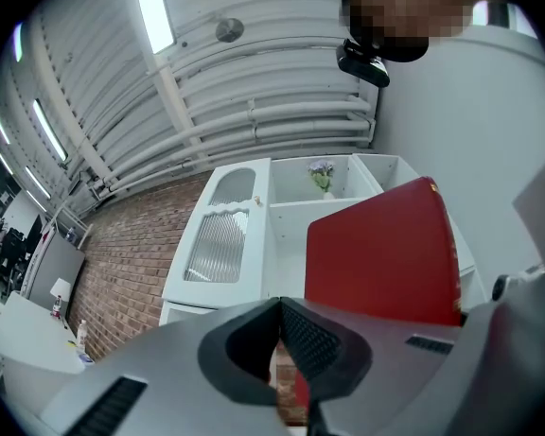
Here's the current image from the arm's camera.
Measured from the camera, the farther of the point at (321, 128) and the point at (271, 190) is the point at (321, 128).
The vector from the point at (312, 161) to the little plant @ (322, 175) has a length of 4.1 in.
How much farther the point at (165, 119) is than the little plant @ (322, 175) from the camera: 26.5 in.
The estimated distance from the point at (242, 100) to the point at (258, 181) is 49.3 in.
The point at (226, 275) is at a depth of 13.4 in.
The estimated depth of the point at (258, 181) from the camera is 22.1 in.
